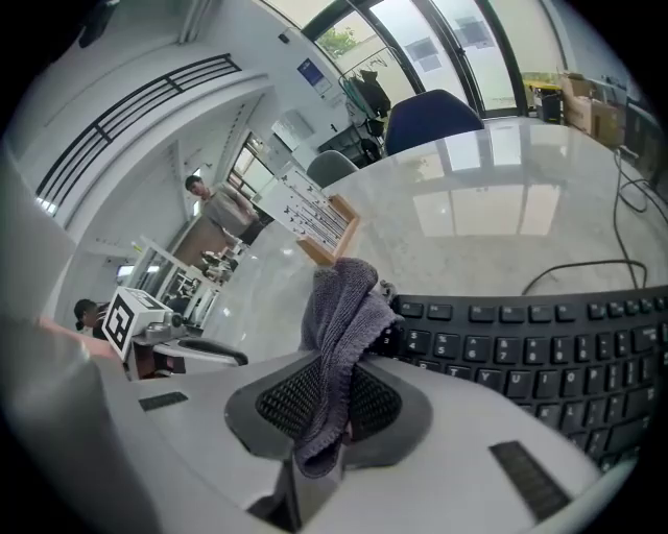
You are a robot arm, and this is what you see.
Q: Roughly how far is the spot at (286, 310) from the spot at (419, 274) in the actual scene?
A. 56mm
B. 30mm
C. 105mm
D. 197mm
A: D.
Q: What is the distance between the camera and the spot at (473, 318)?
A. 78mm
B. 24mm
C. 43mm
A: A.
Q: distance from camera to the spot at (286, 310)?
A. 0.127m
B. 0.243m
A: B.
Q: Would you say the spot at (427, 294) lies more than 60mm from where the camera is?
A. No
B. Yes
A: B.
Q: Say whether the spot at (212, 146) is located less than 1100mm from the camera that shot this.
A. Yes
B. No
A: B.
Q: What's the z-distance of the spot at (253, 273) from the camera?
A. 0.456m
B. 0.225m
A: A.
